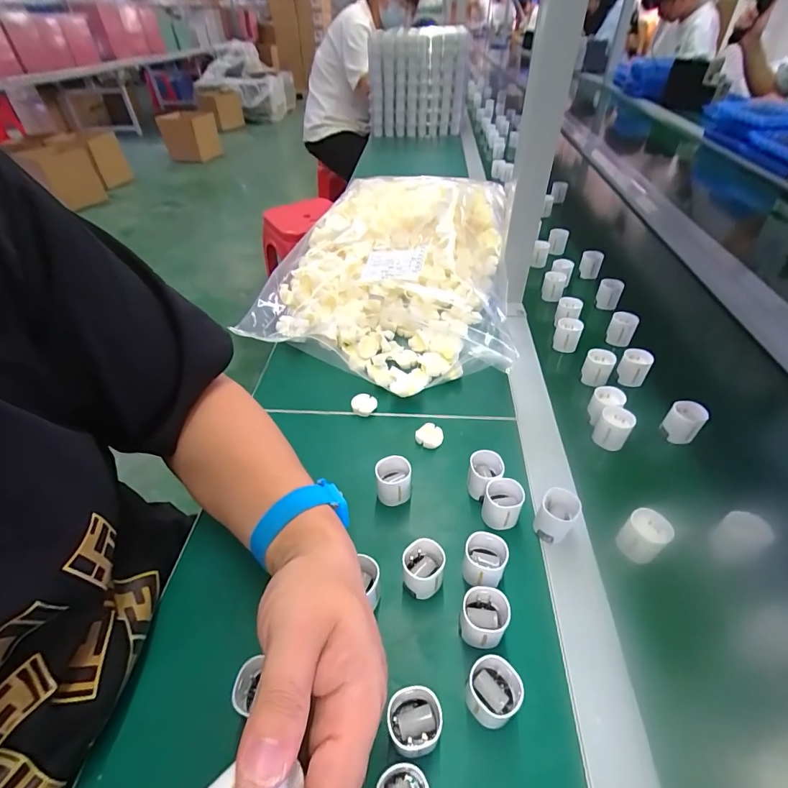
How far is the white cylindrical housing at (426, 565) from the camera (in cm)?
31.2
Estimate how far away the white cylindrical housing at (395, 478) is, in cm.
36.8
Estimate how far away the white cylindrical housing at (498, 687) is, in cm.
25.7
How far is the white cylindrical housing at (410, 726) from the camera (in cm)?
24.7
